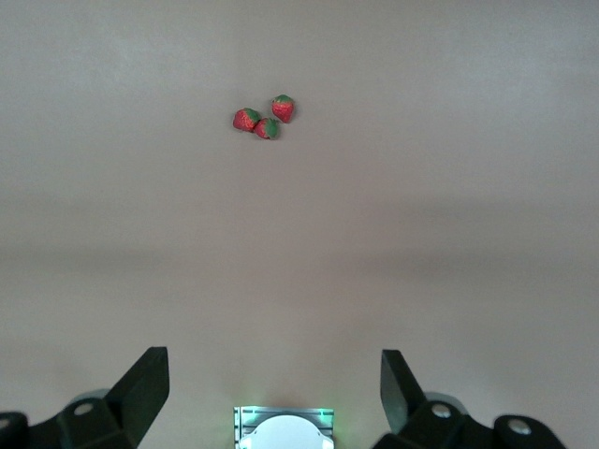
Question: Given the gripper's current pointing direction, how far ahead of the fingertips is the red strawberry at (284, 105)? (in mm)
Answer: 379

